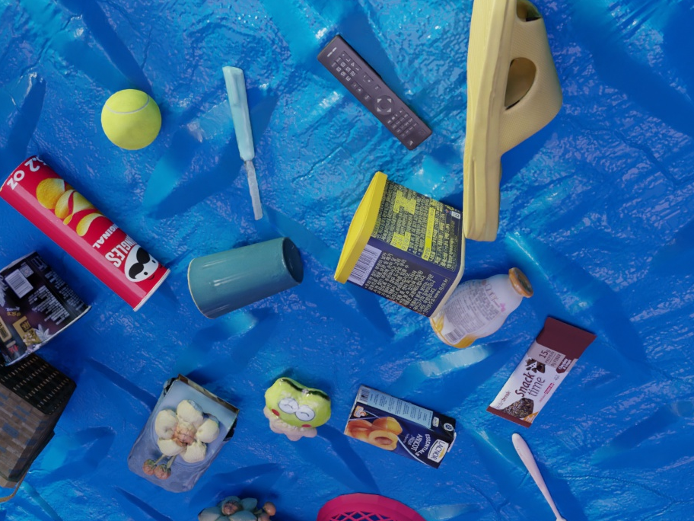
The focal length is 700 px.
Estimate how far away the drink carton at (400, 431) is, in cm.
90.2
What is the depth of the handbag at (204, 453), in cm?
99.5
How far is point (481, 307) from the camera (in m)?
0.73
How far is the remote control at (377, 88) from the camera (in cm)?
69.7
